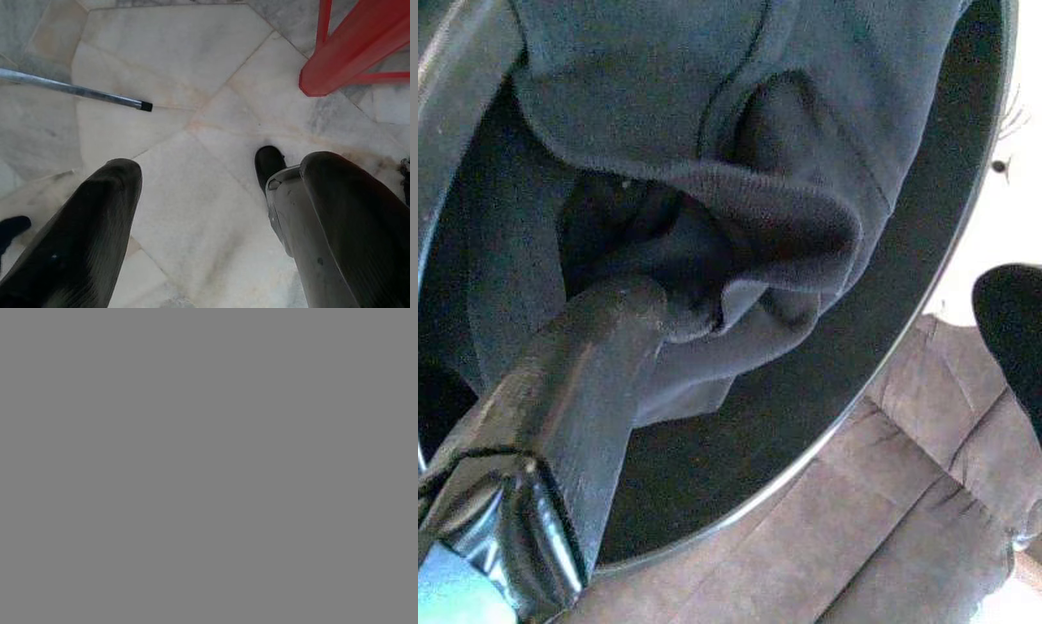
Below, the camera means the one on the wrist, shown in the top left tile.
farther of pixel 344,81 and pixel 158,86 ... pixel 158,86
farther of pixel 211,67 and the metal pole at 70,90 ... pixel 211,67
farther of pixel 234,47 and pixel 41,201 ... pixel 41,201
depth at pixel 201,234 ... 26.1 inches
